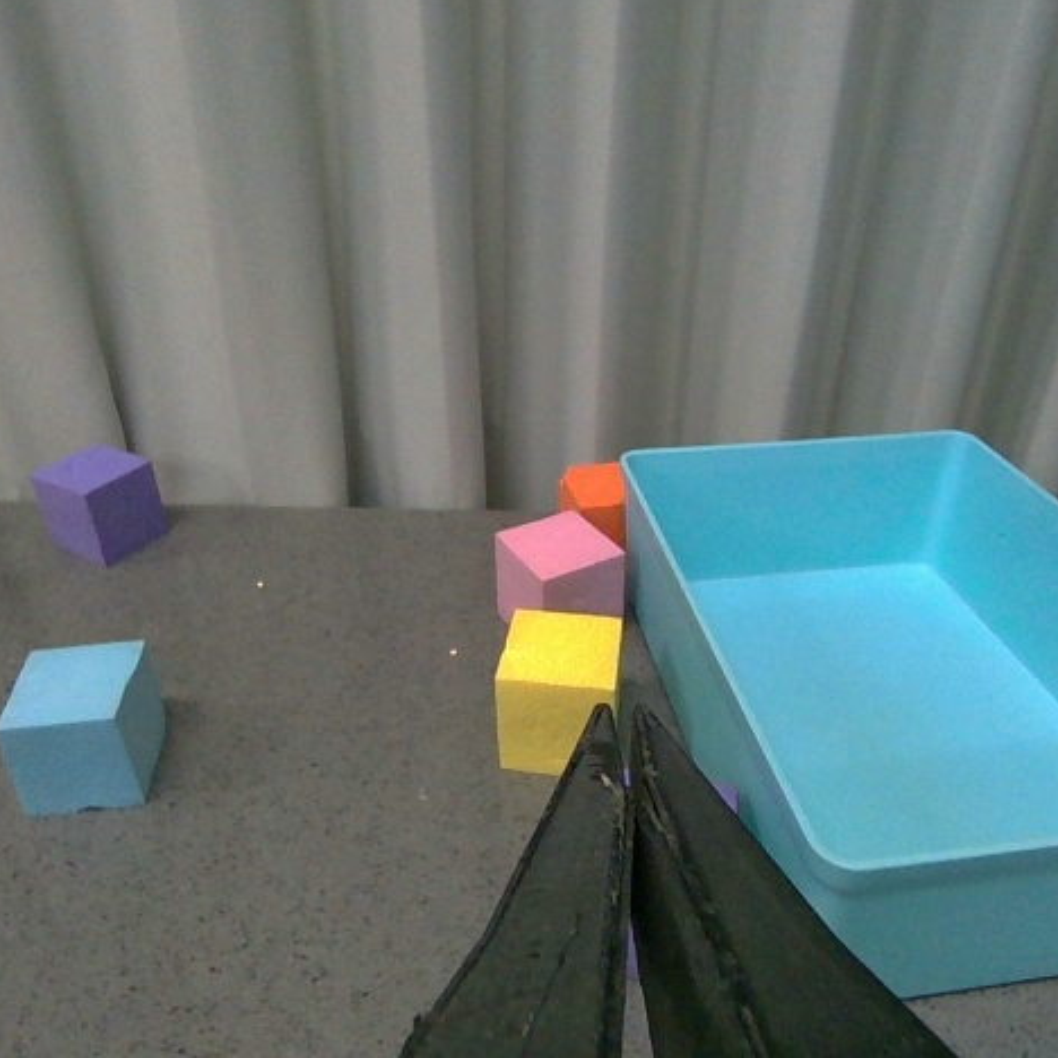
A ruler laid along the yellow cube near (559, 656) would read about eight centimetres.
Along the camera's viewing axis, the yellow cube near (559, 656) is forty-six centimetres out.
The width across the yellow cube near (559, 656) works out to six centimetres.
